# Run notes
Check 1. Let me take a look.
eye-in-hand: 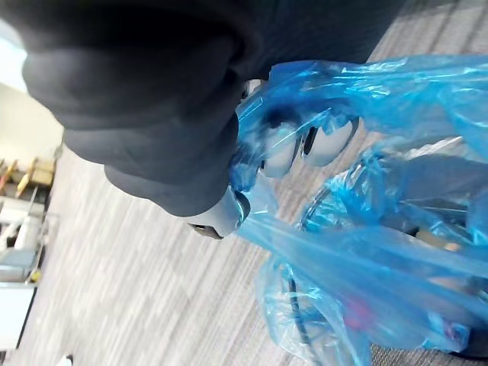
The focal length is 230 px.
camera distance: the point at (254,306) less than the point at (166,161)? No
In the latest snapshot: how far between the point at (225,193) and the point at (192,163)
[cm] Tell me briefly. It's about 3 cm.
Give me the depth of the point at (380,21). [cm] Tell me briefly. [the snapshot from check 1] Somewhere near 7 cm.
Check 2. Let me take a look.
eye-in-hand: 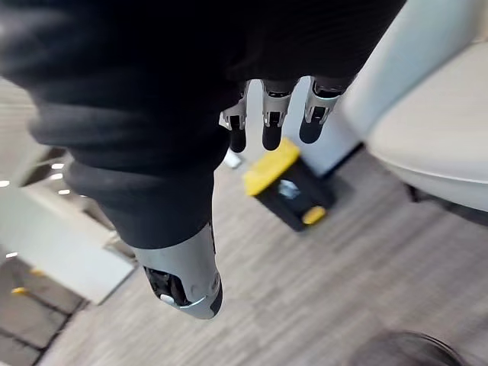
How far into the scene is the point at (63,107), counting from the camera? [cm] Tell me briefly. I'd say 5 cm.
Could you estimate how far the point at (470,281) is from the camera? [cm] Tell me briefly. I'd say 60 cm.
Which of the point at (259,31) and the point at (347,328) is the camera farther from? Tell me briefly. The point at (347,328).
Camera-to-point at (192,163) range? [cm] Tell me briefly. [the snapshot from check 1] Estimated at 7 cm.
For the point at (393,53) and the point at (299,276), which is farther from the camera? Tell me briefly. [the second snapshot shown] The more distant is the point at (299,276).
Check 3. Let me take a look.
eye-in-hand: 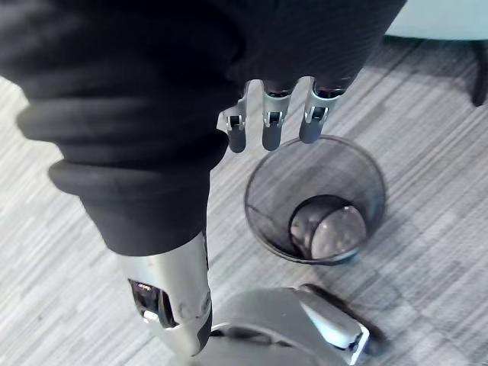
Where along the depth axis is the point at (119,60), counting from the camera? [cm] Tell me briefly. 6 cm, roughly.
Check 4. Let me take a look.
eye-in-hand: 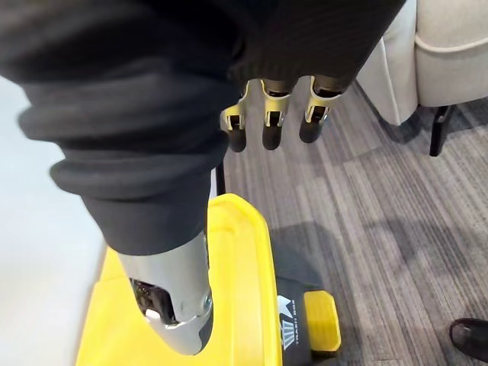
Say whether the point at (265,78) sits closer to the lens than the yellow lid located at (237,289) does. Yes
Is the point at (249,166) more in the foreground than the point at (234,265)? No
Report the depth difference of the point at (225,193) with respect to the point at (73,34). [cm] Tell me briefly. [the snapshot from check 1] Just about 6 cm.
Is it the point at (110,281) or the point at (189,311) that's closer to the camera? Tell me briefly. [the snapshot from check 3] The closer one is the point at (189,311).
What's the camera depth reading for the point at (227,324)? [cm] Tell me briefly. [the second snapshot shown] I'd estimate 125 cm.
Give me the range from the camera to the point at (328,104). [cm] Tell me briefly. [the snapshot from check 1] About 9 cm from the camera.
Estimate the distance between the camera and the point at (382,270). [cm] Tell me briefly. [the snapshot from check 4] Approximately 51 cm.
